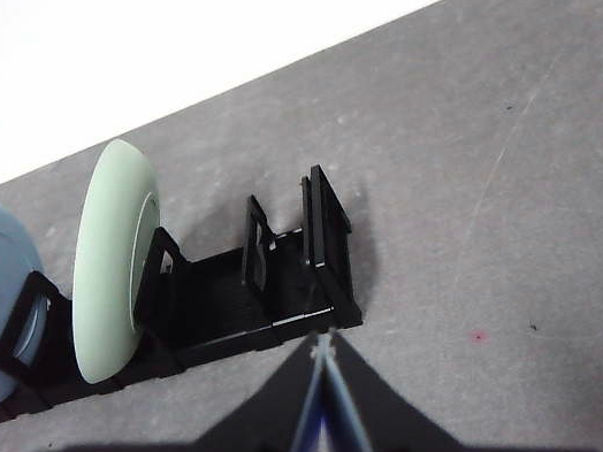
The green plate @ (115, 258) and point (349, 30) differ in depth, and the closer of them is the green plate @ (115, 258).
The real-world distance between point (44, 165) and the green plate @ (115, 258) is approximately 63 centimetres.
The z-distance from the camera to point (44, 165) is 90 centimetres.
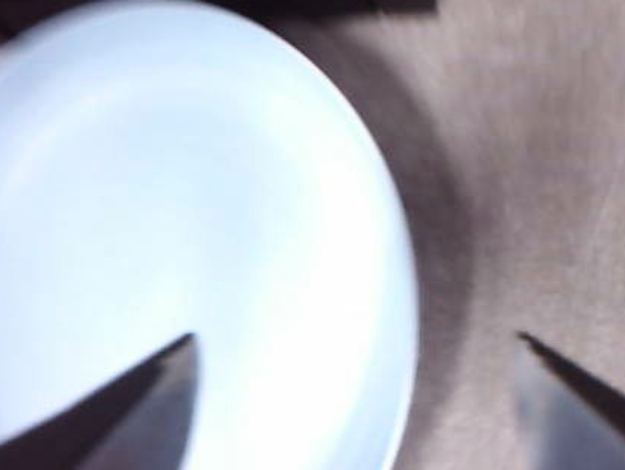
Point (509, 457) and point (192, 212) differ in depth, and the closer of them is point (509, 457).
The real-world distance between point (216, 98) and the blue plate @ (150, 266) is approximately 6 centimetres.
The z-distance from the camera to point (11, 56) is 26 centimetres.
